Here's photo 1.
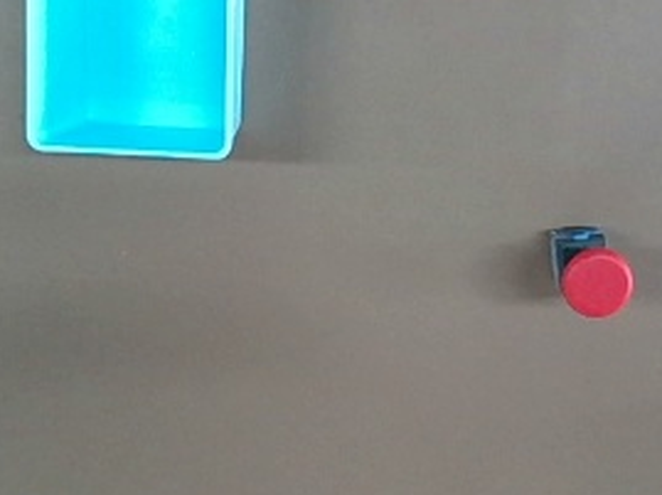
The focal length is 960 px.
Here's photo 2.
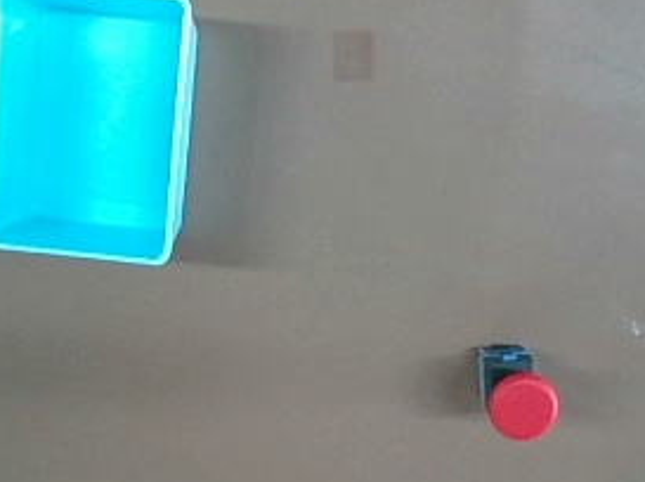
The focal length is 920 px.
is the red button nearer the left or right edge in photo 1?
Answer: right
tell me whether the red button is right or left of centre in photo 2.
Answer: right
